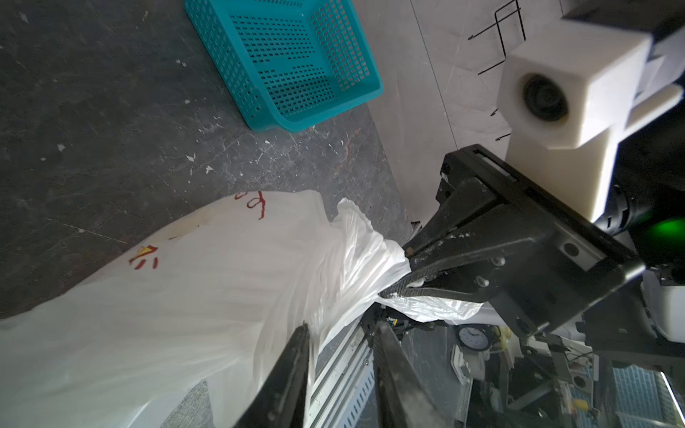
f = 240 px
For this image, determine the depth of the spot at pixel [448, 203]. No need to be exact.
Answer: 0.14 meters
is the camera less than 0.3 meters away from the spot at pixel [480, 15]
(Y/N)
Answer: N
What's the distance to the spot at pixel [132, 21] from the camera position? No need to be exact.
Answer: 0.30 meters
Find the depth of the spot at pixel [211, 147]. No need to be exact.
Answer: 0.34 meters
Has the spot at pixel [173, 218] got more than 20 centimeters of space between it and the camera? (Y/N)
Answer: Y
